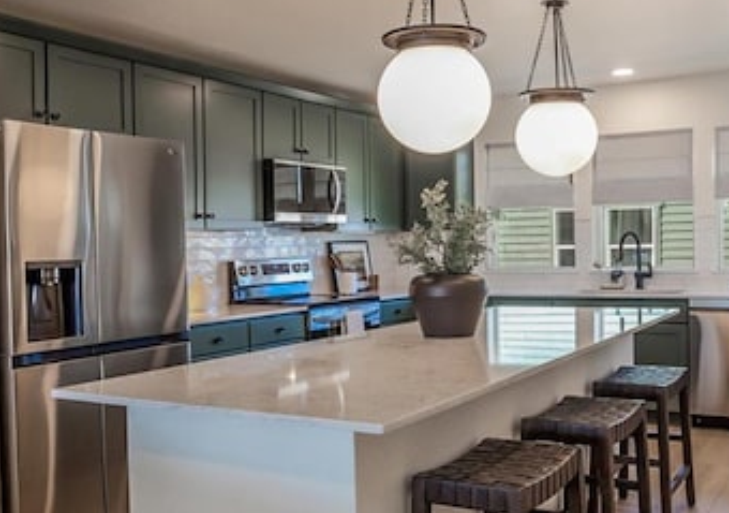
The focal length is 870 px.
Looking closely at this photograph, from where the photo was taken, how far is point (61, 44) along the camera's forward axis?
431 cm

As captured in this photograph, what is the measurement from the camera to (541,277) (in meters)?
6.77

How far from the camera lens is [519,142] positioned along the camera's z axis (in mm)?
3682

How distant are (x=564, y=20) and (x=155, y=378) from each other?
3.10 m

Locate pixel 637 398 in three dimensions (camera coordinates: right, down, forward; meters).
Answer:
(1.18, 0.61, 3.64)

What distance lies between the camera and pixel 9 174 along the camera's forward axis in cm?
359

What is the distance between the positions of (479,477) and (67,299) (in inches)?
88.6

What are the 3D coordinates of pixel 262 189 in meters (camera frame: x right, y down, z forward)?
(-0.62, -0.40, 5.57)

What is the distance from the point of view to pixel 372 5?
440 cm

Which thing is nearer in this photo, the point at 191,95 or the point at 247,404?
the point at 247,404

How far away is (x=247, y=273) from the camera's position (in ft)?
19.0

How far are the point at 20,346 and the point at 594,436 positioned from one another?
2.28 metres

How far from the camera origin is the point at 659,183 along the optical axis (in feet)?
20.6

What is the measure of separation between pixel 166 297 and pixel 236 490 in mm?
2064

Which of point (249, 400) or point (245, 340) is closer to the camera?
point (249, 400)

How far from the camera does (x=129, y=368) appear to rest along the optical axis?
4.03 m

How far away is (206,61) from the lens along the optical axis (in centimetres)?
554

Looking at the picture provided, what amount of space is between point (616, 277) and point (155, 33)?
3549mm

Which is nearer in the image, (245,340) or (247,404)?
(247,404)

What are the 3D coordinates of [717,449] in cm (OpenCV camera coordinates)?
(211, 115, 497)

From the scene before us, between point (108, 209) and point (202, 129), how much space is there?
4.25ft

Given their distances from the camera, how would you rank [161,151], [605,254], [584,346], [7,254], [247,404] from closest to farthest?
[247,404], [584,346], [7,254], [161,151], [605,254]

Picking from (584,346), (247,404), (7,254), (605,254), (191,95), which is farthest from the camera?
(605,254)
